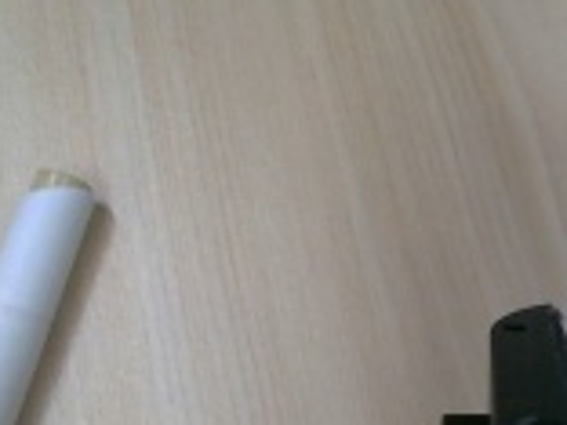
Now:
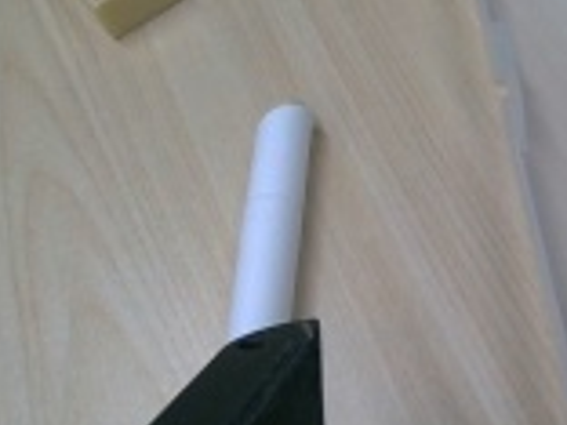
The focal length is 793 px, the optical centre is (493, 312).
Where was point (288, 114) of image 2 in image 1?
[60, 199]
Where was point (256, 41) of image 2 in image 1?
[58, 55]
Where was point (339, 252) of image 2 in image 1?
[86, 378]
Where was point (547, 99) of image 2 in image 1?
[380, 244]
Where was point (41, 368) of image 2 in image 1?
out of view
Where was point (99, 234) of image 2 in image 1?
out of view
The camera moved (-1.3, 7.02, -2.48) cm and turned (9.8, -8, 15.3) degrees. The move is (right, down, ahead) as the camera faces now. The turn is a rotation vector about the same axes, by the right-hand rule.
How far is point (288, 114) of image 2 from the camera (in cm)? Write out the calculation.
Match in image 1: (60, 199)
Lens distortion: small
Without the rotation = (60, 199) rotated by (-9.8, 8, -15.3) degrees = (197, 434)
Disparity in y = 434 - 114 = 320 px
Pixels from centre = 434 - 312 = 122 px
Depth = (focal length × move down - pixels from centre × move ahead) / disparity = (793 × 7.02 - 122 × (-2.48)) / 320 = (5566.86 - (-302.56)) / 320 = 5869.42 / 320 = 18.3 cm
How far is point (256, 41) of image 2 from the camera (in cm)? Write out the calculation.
Match in image 1: (58, 55)
Lens distortion: small
Without the rotation = (58, 55) rotated by (-9.8, 8, -15.3) degrees = (172, 306)
Disparity in y = 306 - 41 = 265 px
Pixels from centre = 306 - 312 = -6 px
Depth = (focal length × move down - pixels from centre × move ahead) / disparity = (793 × 7.02 - (-6) × (-2.48)) / 265 = (5566.86 - 14.88) / 265 = 5551.98 / 265 = 21.0 cm
